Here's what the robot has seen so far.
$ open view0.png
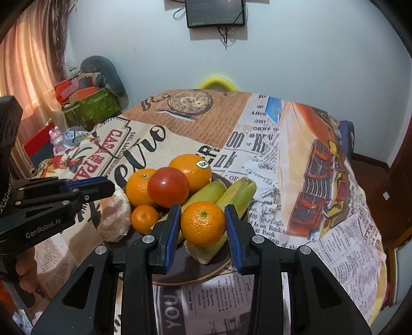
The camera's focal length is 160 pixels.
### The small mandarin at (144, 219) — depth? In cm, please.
17.3

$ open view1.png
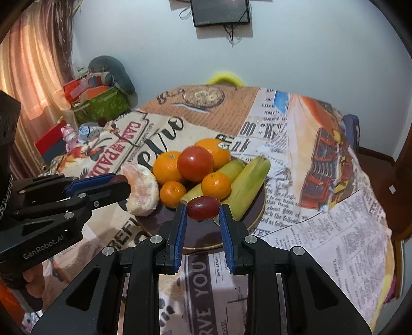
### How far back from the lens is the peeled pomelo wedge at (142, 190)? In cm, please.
21.1

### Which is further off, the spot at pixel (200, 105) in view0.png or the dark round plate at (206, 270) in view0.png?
spot at pixel (200, 105) in view0.png

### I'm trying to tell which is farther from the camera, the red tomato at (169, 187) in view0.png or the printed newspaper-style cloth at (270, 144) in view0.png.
printed newspaper-style cloth

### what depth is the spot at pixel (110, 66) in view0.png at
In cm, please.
101.7

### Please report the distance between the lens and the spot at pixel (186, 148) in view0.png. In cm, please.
32.9

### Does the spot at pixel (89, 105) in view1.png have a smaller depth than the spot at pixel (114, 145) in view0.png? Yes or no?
no

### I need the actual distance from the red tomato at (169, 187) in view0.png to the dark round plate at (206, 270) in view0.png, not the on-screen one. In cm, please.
9.6

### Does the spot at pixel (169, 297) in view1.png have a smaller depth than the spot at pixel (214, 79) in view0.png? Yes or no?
yes

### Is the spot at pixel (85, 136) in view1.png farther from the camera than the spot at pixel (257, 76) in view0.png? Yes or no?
no

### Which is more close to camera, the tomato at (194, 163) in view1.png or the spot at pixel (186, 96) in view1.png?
tomato at (194, 163) in view1.png

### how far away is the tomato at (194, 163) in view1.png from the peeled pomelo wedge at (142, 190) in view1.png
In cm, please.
8.4

